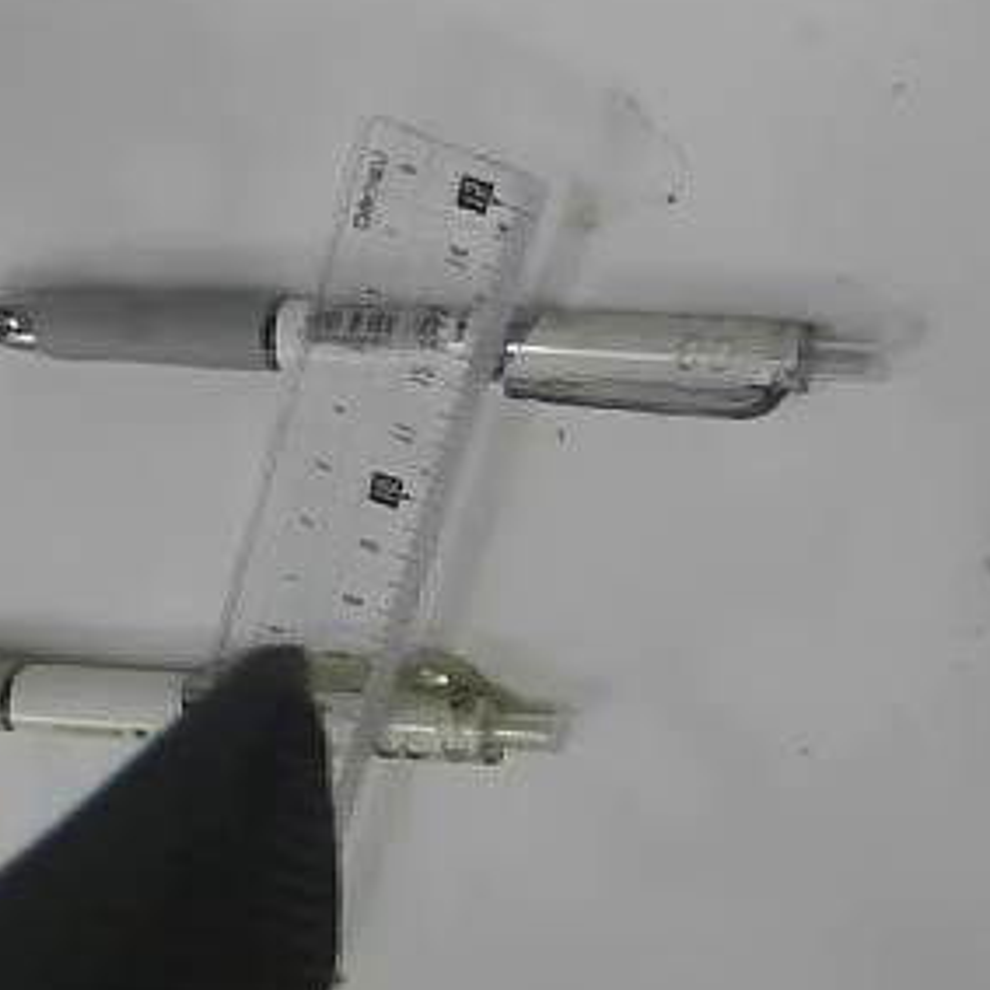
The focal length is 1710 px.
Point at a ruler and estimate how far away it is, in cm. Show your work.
Pixel: (439, 222)
Edges: (273, 443), (450, 497)
Apparent size = sqrt((450 - 273)^2 + (497 - 443)^2) = 185 px
True size ≈ 3.0 cm
Distance = focal length * true size / apparent size = 1710 * 3.0 / 185 = 27.7 cm
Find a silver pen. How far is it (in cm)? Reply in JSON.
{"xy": [634, 362], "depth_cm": 26.0}
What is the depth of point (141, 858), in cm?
8.9
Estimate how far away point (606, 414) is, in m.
0.272
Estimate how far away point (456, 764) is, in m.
0.293
